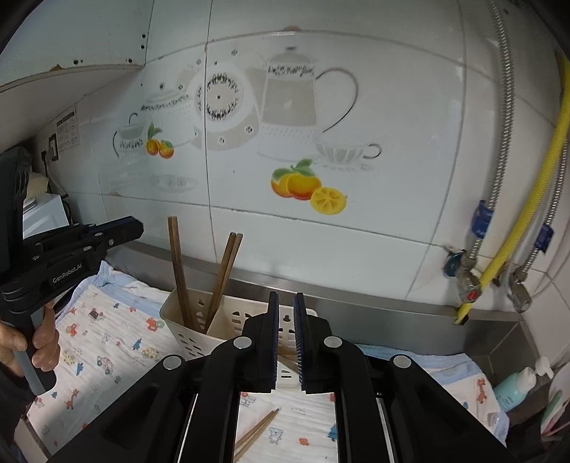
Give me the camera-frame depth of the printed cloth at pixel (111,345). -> About 0.306m.
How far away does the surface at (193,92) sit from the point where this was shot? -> About 0.255m.
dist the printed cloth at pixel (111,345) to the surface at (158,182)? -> About 0.336m.
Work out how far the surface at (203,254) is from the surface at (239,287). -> About 0.092m.
